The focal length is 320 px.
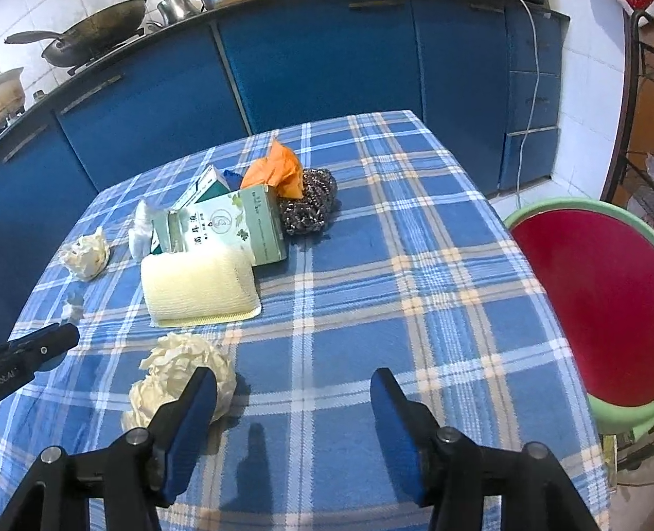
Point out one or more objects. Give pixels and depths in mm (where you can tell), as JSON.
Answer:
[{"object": "steel scourer", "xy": [310, 201], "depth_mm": 234}, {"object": "red stool", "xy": [603, 306]}]

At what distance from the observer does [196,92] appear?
54.8cm

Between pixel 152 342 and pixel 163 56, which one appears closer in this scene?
pixel 152 342

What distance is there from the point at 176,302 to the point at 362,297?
0.416 feet

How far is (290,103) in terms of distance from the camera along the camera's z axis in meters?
0.644

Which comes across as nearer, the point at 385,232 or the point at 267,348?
the point at 267,348

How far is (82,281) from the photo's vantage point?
284mm

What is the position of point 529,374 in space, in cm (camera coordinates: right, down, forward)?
(11.2, 5.6, 13.9)

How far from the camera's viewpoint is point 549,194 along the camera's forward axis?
42.98 inches

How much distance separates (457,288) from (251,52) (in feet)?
2.045

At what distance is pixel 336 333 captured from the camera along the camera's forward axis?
0.599 feet

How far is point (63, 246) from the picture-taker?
37.2 centimetres

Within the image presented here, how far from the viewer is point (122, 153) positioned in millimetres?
553

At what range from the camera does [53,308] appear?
0.263 meters

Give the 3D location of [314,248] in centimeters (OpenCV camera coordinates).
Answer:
(-1.0, -1.3, 24.1)

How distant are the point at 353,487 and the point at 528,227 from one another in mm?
301

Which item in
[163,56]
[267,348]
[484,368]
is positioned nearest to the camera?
[484,368]

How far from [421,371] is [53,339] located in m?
0.236
